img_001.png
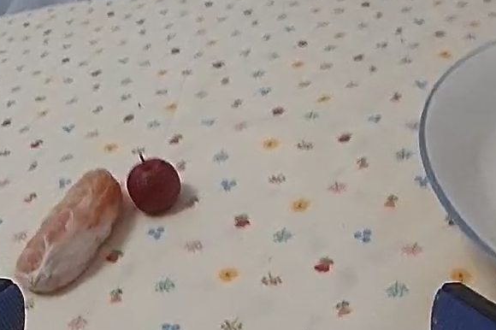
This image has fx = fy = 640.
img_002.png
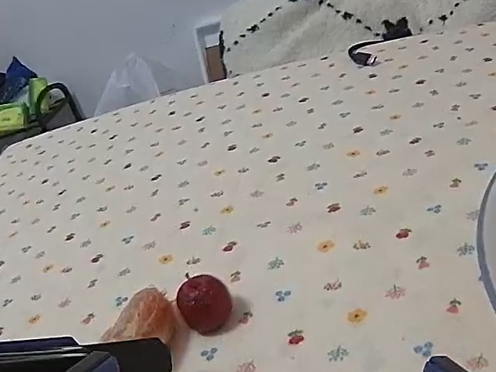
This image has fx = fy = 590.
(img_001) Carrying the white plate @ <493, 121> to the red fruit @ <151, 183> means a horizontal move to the left in the frame.
